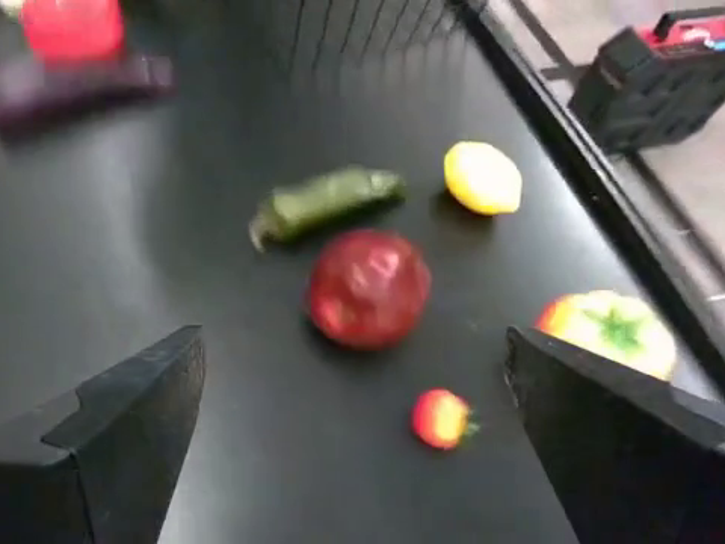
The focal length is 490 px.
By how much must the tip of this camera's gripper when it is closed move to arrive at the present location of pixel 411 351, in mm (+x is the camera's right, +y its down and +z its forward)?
(33, 38, 247)

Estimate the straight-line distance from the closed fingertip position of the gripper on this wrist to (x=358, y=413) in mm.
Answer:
231

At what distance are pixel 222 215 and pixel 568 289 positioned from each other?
0.28 meters

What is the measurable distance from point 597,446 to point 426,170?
1.243ft

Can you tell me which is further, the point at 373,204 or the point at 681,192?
the point at 681,192

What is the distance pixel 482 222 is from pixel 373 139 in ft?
0.40

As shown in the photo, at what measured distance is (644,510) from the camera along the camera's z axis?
0.237 feet

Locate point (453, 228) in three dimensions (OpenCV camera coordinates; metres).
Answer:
(0.074, -0.036, 0.415)

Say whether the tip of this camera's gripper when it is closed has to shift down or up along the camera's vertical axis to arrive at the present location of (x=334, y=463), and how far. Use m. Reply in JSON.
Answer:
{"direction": "down", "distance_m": 0.102}

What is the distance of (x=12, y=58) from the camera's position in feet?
1.36

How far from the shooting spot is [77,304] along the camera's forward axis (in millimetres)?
323

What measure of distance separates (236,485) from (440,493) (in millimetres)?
127

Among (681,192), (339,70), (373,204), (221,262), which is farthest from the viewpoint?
(681,192)

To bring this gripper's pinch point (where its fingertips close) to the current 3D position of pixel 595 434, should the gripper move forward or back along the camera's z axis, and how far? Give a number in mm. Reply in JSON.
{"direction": "back", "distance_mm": 29}

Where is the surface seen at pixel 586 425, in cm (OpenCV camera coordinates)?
(3.6, 2.5, 8.3)

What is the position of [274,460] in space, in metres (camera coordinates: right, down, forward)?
(-0.055, 0.117, 0.304)

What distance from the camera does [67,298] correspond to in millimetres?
324

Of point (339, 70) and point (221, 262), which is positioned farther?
point (339, 70)

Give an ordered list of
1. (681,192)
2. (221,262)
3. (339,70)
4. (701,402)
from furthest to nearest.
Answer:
(681,192) > (339,70) > (221,262) > (701,402)

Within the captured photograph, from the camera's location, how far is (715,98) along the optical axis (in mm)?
1653

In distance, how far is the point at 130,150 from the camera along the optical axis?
15.40 inches

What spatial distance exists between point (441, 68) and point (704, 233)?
59.51 inches

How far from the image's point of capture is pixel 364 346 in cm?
32.1

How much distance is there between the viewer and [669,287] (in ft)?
1.36

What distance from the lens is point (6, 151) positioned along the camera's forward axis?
36.9cm

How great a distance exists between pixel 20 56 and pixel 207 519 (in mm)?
427

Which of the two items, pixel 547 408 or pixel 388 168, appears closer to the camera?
pixel 547 408
